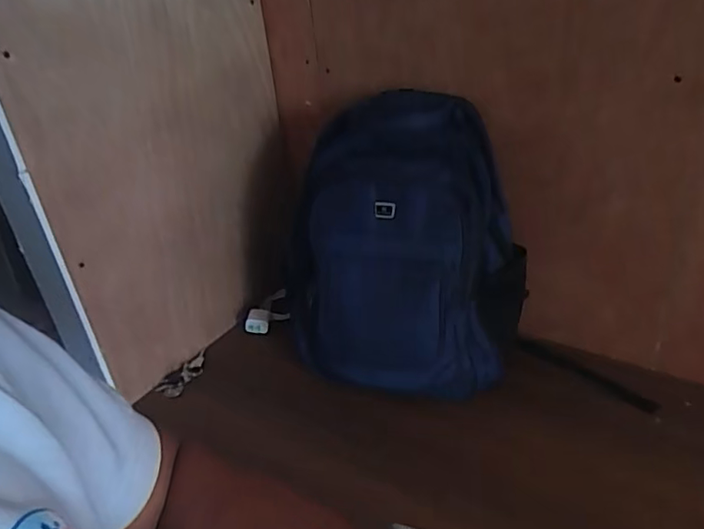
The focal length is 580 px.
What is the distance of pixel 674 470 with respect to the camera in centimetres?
73.5

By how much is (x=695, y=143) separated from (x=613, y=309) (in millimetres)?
268

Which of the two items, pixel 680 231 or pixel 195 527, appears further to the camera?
pixel 680 231

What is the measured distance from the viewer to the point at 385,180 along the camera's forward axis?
33.51 inches

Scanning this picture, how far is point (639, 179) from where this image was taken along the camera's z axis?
0.824m

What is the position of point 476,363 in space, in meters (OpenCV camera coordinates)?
(0.190, 0.151, 0.881)

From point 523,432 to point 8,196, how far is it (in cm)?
78.9

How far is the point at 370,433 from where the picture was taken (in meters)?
0.888

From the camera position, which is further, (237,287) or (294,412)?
(237,287)

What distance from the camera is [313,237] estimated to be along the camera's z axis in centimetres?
89.7

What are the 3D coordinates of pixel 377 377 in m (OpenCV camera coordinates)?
(0.040, 0.173, 0.886)

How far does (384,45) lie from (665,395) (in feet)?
2.391

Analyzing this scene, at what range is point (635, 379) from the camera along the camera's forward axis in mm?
879

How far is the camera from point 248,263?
112.9cm

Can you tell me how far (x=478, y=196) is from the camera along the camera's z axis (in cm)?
82.7

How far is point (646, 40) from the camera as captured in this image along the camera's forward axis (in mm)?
705

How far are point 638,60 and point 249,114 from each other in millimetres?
633

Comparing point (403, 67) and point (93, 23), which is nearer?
point (93, 23)

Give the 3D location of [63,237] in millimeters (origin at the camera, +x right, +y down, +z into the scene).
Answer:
(-405, -38, 809)

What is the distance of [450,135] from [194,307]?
0.530 meters

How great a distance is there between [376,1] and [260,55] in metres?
0.266

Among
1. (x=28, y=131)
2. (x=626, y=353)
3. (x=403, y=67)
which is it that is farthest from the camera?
(x=403, y=67)

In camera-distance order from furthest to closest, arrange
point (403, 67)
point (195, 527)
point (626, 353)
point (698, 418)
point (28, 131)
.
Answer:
point (403, 67)
point (626, 353)
point (698, 418)
point (28, 131)
point (195, 527)
